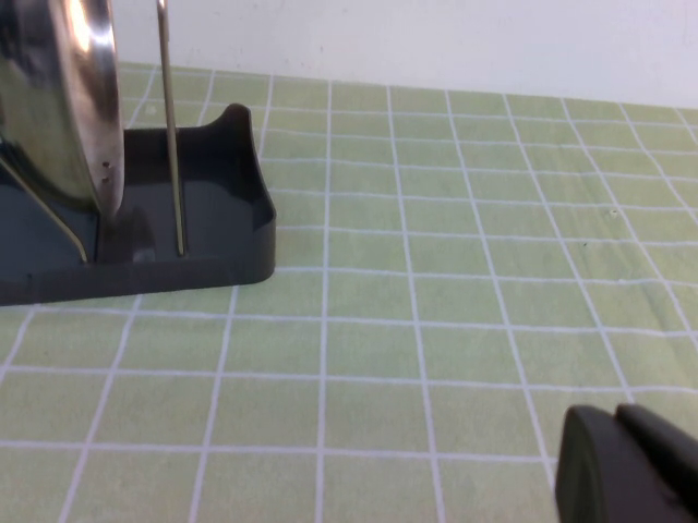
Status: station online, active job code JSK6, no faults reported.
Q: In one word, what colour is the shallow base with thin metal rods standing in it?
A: Black
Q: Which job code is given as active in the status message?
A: JSK6
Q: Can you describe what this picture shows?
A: A dark tray-like holder with thin metal rods and a shiny, rounded metal object stands at the left of a green tiled surface with pale grout lines, and part of a dark gripper shows at the lower right.
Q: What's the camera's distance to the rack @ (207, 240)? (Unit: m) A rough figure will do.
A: Around 0.38 m.
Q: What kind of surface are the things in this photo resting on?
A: A green tiled surface
